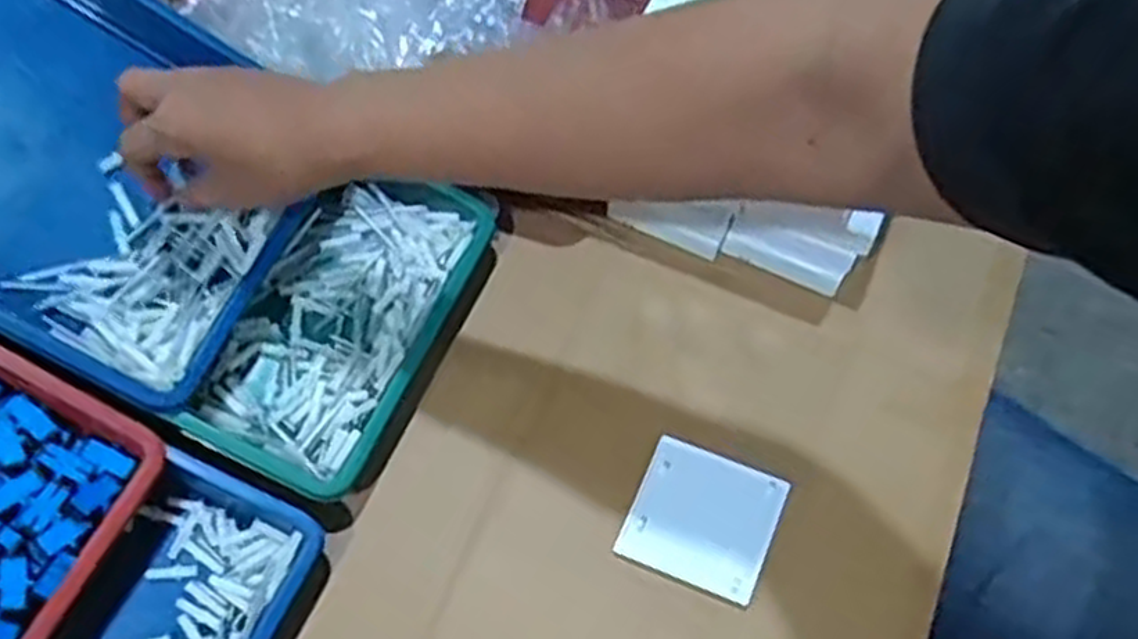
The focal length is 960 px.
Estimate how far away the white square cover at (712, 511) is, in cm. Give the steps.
Edge pixels: (635, 494), (770, 547)
Physical size ≈ 9.0 cm
Apparent size = √((770 - 635)² + (547 - 494)²) = 145 px
Distance = focal length × physical size / apparent size = 960 × 9.0 / 145 = 59.6 cm
